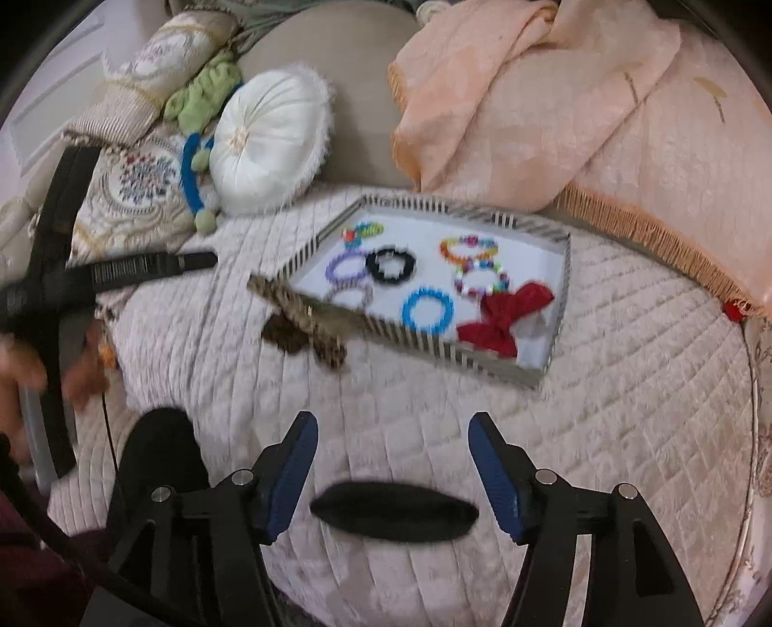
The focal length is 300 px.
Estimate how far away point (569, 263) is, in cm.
28.6
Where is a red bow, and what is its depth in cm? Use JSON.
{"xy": [502, 310], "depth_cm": 28.0}
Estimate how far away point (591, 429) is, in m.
0.211
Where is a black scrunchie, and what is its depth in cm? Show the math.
Location: (376, 257)
Edges: (365, 266), (415, 266)
Apparent size = 415 - 365 = 50 px
Physical size ~ 6.2 cm
Depth = focal length * physical size / apparent size = 300 * 6.2 / 50 = 37.2 cm
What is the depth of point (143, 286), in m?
0.537
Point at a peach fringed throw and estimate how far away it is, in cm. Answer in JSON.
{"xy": [473, 94], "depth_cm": 32.3}
